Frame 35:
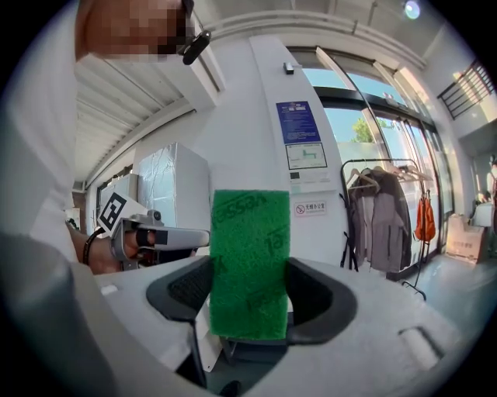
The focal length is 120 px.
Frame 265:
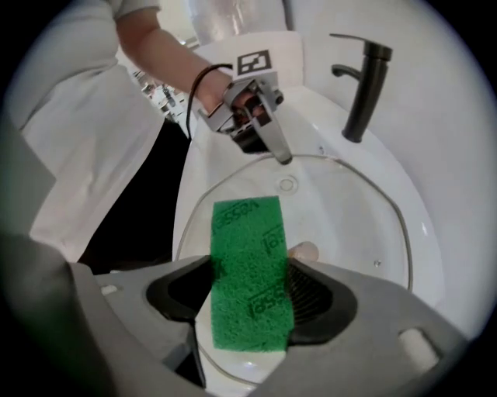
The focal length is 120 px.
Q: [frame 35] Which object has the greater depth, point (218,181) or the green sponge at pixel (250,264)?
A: Of the two, point (218,181) and the green sponge at pixel (250,264), the farther is point (218,181).
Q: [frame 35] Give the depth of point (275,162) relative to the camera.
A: Along the camera's viewing axis, point (275,162) is 92.0 cm out.
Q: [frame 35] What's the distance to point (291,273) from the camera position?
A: Along the camera's viewing axis, point (291,273) is 7.5 cm out.
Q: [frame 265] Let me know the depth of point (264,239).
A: The camera is separated from point (264,239) by 9.6 cm.
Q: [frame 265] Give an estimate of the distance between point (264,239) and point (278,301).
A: The distance from point (264,239) to point (278,301) is 5.1 cm.
